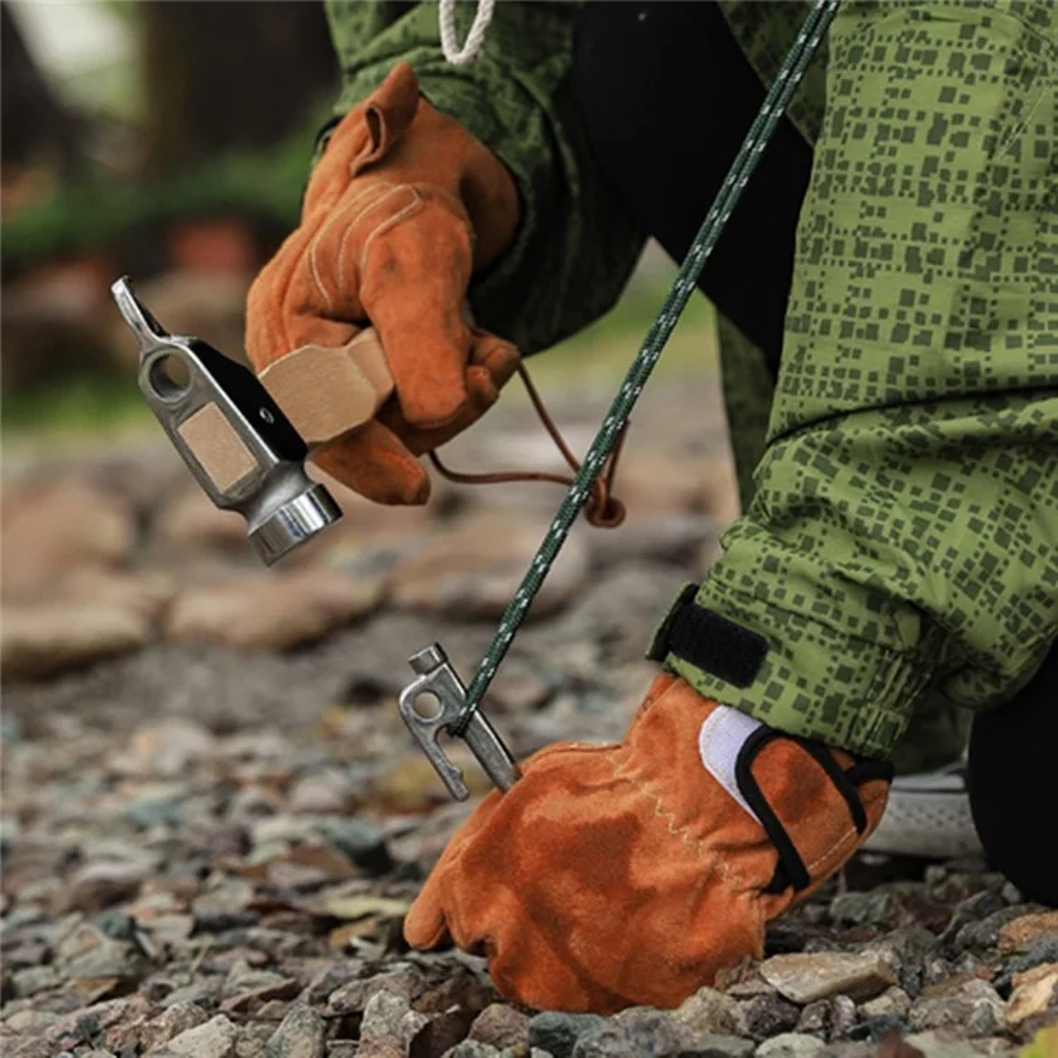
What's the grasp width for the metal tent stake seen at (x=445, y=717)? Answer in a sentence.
The width of the metal tent stake seen at (x=445, y=717) is 29 millimetres.
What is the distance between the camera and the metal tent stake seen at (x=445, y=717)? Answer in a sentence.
The depth of the metal tent stake seen at (x=445, y=717) is 1251 millimetres.
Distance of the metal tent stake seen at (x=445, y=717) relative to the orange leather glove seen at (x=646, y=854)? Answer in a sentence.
Taking depth into account, the orange leather glove seen at (x=646, y=854) and the metal tent stake seen at (x=445, y=717) are 110 millimetres apart.
